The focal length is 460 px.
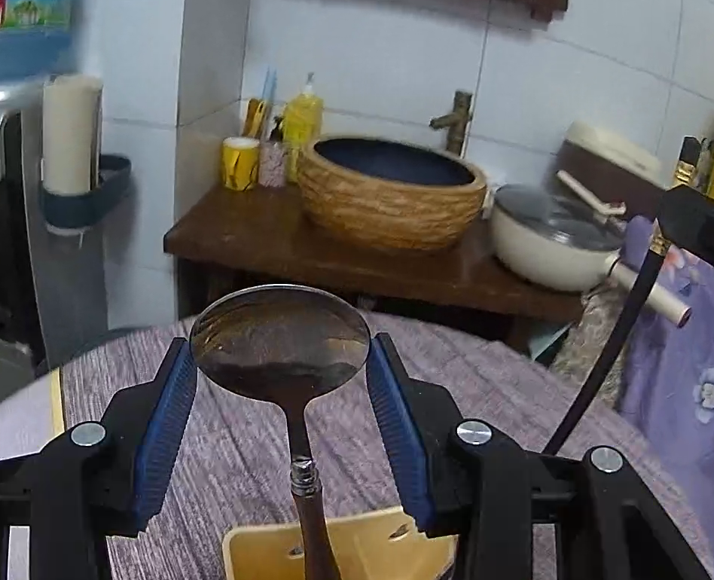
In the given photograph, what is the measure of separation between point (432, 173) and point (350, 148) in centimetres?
19.1

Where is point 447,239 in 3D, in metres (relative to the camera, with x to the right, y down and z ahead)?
(0.168, -0.090, 0.835)

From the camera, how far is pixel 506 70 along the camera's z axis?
1.010 meters

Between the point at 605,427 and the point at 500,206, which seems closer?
the point at 605,427

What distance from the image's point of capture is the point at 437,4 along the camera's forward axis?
3.079ft

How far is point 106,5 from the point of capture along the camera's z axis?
1.973ft

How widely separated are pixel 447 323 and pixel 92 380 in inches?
24.02

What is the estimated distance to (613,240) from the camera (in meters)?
0.773

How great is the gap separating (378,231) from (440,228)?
0.112 metres

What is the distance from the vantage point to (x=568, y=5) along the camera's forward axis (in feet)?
2.909

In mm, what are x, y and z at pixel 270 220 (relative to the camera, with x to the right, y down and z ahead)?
(-169, -136, 883)

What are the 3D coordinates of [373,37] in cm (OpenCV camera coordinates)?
(5.6, -59.5, 98.3)

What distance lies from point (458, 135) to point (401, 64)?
0.222m

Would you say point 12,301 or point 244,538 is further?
point 12,301

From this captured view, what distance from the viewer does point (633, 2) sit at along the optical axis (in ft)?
2.917

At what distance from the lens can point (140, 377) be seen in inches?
18.06

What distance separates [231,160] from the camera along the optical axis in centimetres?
96.7

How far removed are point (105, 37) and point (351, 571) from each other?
0.844 metres

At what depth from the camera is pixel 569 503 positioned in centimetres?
7.3

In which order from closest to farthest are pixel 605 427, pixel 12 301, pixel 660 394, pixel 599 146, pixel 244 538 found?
pixel 244 538 → pixel 605 427 → pixel 12 301 → pixel 660 394 → pixel 599 146

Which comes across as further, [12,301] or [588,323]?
[588,323]

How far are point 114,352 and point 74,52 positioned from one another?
0.580m

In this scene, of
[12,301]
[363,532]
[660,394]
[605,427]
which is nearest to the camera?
[363,532]
